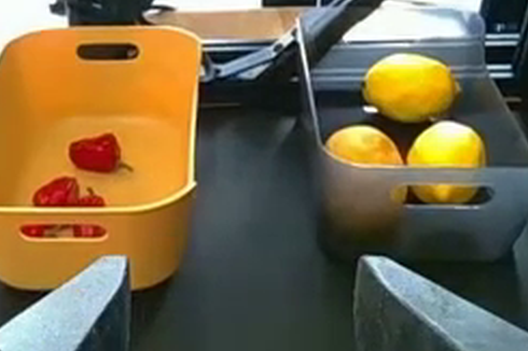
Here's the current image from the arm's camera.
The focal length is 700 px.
[request] Poking the yellow lemon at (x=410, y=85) so it moves away from the image's vertical centre line: left or right side?
[reply] left
[request] If the red pepper at (x=95, y=151) were moved slightly leftward in the frame, would it get farther from the yellow lemon in the image?
[reply] yes
[request] Suppose the right side of the image were blacked out. Would the red pepper at (x=95, y=151) be hidden?
[reply] no
